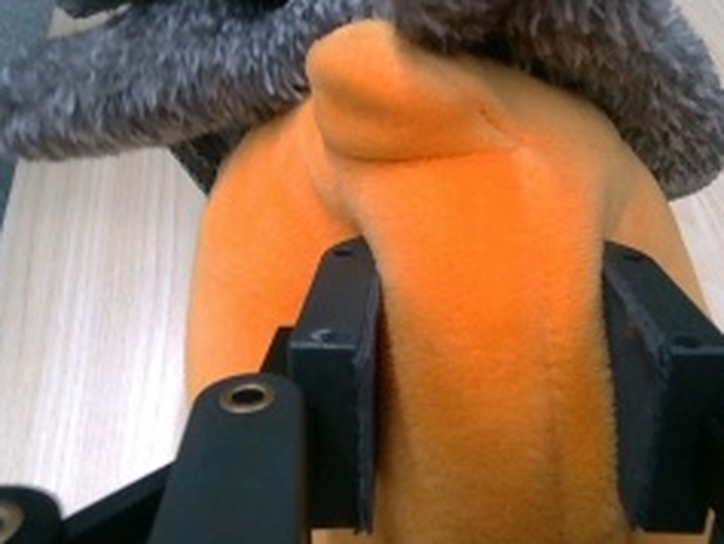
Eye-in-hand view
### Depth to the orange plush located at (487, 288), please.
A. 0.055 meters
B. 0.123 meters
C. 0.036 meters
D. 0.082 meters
D.

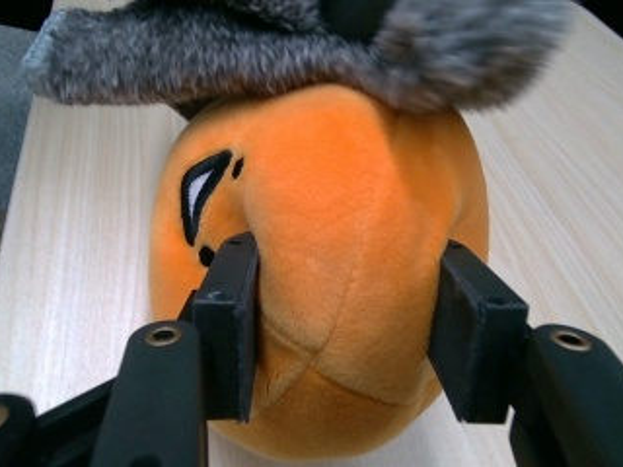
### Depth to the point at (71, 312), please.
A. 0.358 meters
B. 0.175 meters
B.

